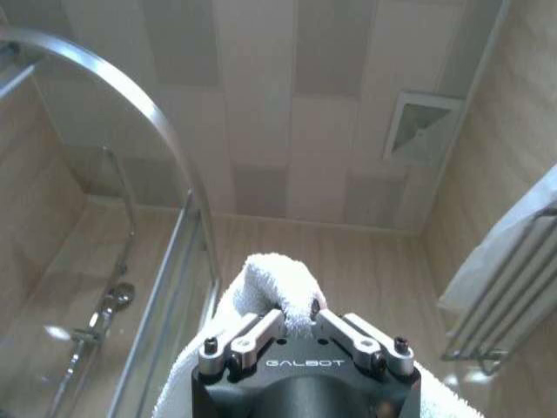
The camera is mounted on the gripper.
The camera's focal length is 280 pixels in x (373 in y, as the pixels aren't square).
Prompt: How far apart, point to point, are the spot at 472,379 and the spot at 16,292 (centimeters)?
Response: Straight line: 193.3 centimeters.

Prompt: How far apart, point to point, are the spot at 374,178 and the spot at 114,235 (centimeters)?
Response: Straight line: 139.5 centimeters.

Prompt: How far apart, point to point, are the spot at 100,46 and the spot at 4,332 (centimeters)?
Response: Straight line: 100.3 centimeters.

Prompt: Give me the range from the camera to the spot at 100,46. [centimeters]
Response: 119.0 centimeters, roughly.

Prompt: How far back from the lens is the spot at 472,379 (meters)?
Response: About 1.088 meters from the camera.

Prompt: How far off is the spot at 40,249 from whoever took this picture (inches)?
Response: Approximately 52.9 inches.

